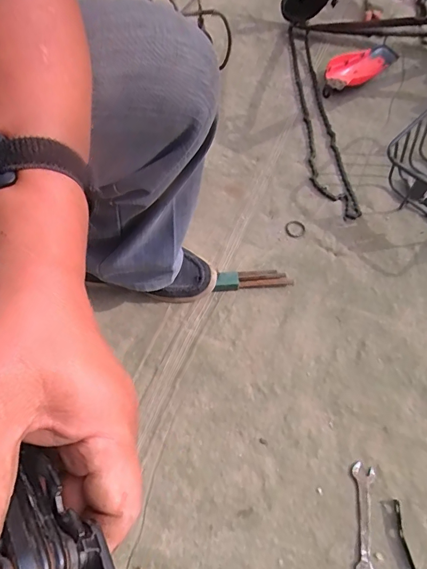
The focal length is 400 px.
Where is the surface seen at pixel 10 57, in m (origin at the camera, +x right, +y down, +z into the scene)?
(-0.113, -0.126, 0.224)

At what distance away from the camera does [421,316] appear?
68.8 centimetres

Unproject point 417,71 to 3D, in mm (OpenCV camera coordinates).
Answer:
(431, -449, 854)

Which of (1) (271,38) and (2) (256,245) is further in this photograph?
(1) (271,38)

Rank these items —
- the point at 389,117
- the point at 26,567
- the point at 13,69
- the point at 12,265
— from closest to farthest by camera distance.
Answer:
the point at 26,567 < the point at 12,265 < the point at 13,69 < the point at 389,117

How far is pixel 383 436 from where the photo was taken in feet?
2.081

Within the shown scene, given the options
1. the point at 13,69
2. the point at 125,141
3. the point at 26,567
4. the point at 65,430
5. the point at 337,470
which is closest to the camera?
the point at 26,567

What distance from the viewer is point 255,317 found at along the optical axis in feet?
2.292

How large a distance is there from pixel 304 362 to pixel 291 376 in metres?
0.033

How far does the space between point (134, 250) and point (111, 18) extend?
291 millimetres

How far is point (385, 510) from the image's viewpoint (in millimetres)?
591

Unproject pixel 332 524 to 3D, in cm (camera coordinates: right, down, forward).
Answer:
(17.3, 34.7, 58.6)

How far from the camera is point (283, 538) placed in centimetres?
58.4

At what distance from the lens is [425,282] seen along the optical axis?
2.310 ft

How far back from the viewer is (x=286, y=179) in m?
0.817

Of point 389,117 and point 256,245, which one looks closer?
point 256,245

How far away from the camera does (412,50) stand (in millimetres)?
863

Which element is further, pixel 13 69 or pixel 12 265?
pixel 13 69

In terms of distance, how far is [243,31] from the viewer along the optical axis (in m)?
1.016

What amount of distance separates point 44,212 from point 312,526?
593mm

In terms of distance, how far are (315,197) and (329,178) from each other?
47 millimetres

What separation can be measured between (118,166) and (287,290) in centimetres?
43.6

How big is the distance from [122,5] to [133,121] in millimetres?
87
